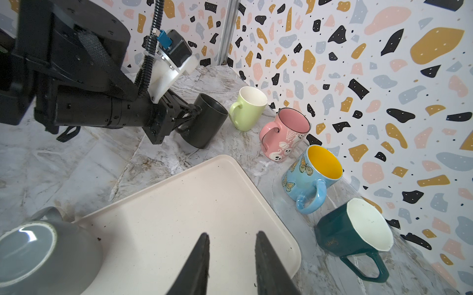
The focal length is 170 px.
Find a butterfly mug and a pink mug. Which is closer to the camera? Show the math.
Butterfly mug: at (316, 170), depth ≈ 32.7 cm
Pink mug: at (283, 132), depth ≈ 39.4 cm
Comparison: 32.7 < 39.4
Answer: butterfly mug
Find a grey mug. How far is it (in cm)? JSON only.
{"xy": [51, 254], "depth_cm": 16.4}
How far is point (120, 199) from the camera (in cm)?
30.5
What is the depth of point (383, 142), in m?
0.435
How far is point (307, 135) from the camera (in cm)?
58.9
